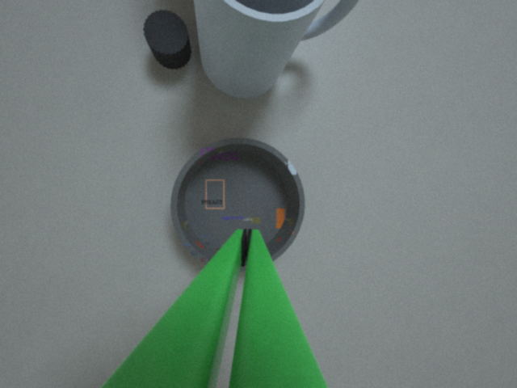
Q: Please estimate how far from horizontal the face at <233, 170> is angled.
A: Roughly 0 degrees
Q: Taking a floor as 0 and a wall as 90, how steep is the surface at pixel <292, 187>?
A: Roughly 84 degrees
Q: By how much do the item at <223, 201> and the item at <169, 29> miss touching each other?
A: Roughly 67 mm
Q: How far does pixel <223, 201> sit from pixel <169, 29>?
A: Roughly 129 mm
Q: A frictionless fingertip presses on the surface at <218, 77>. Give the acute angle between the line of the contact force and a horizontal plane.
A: Roughly 0 degrees
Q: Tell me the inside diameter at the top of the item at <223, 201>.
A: Roughly 92 mm
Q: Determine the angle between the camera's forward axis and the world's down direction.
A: Roughly 11 degrees
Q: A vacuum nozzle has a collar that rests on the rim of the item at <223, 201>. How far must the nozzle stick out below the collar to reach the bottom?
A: Roughly 23 mm
